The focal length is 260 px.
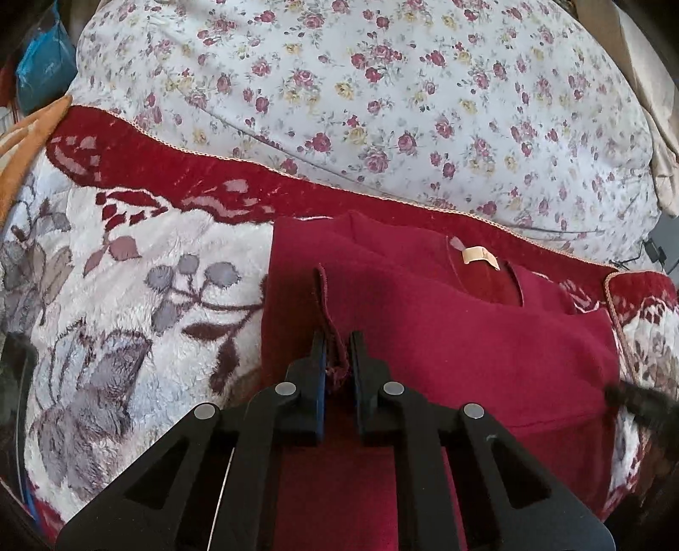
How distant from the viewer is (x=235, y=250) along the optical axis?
7.86 inches

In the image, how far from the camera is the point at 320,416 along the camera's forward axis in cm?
7.1

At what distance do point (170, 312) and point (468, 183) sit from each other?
37.5 cm

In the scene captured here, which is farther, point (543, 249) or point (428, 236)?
point (543, 249)

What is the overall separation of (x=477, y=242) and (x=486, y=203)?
7.7 cm

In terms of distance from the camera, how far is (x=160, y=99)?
25.2 centimetres

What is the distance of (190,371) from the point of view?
13.0 cm

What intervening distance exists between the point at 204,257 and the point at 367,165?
230mm

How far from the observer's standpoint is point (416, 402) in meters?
0.071

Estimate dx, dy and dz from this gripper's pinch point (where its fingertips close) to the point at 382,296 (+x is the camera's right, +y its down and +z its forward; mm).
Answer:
(24, -25, 2)

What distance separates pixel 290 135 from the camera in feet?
0.964

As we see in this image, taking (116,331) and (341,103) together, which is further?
(341,103)

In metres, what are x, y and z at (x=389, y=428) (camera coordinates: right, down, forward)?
(0.016, 0.044, 0.066)

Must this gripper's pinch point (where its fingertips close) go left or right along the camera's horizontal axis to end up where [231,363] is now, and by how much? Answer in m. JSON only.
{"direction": "left", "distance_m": 0.062}

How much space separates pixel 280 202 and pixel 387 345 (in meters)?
0.203

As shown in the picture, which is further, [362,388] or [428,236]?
[428,236]

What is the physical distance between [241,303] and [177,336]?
50 mm

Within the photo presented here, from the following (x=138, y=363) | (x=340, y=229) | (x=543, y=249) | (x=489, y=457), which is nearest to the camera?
(x=489, y=457)

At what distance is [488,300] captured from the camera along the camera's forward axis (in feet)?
0.709

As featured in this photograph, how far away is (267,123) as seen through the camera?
0.285 meters

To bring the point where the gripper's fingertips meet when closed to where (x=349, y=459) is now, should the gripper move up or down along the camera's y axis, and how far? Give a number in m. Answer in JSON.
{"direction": "down", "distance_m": 0.049}

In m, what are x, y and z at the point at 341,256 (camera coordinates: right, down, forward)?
(0.003, -0.012, 0.152)

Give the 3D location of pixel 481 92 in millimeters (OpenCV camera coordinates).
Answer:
(209, -267, 261)

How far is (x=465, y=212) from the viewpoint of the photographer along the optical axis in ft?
1.116

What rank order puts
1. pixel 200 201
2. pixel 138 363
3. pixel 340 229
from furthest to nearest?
1. pixel 200 201
2. pixel 340 229
3. pixel 138 363

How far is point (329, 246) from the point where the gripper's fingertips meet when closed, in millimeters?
59

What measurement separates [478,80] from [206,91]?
384 mm
